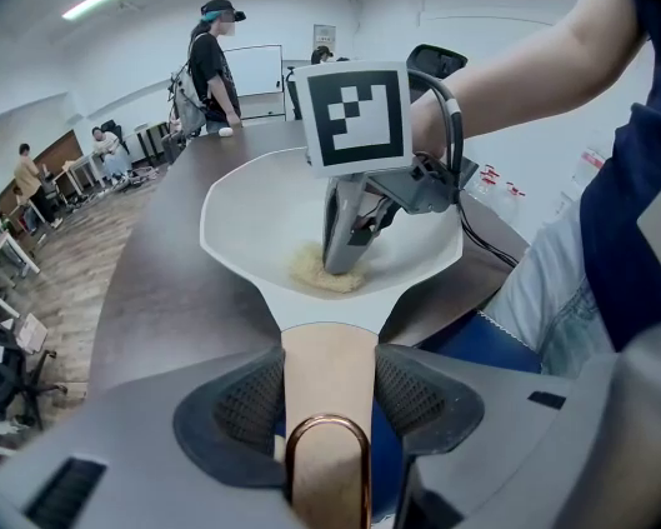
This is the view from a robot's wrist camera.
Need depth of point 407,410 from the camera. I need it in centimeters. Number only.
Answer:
6.7
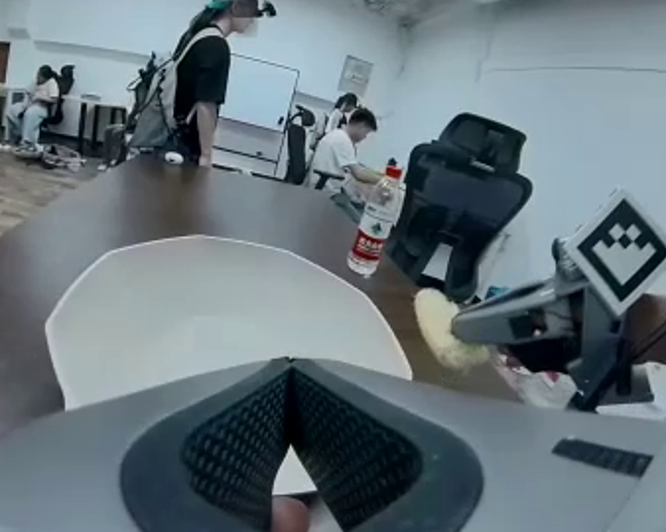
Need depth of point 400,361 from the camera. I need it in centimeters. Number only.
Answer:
29.3
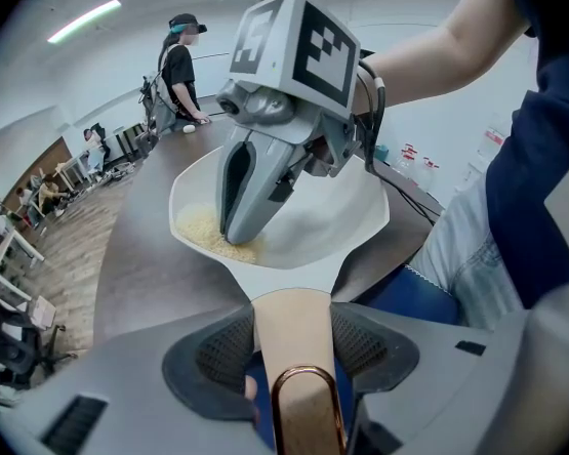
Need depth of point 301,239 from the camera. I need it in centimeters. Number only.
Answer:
24.9
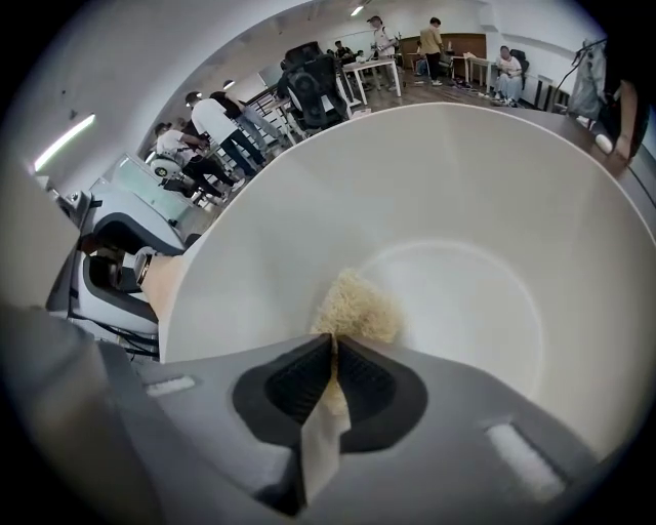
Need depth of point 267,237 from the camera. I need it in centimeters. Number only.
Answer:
11.3
